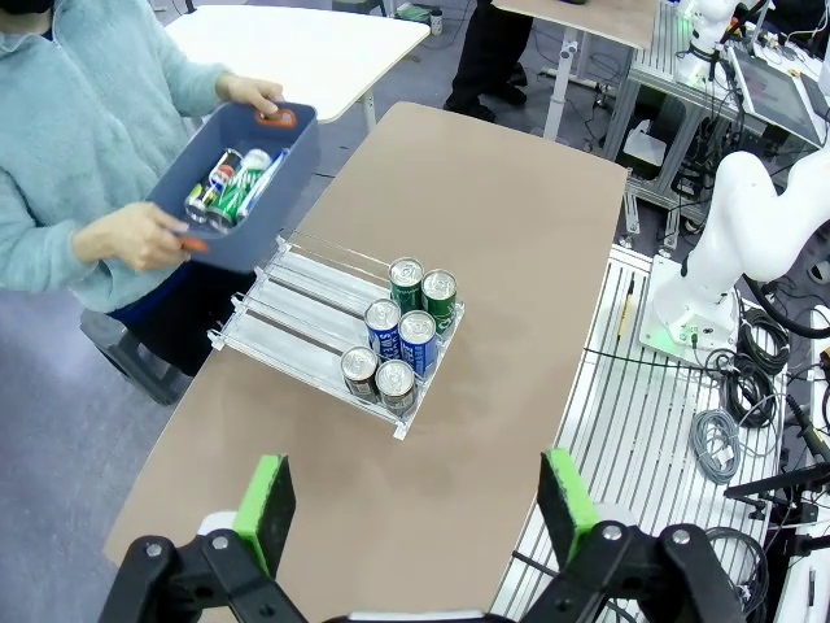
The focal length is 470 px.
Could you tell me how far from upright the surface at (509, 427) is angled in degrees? 90
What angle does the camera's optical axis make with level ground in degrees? 61
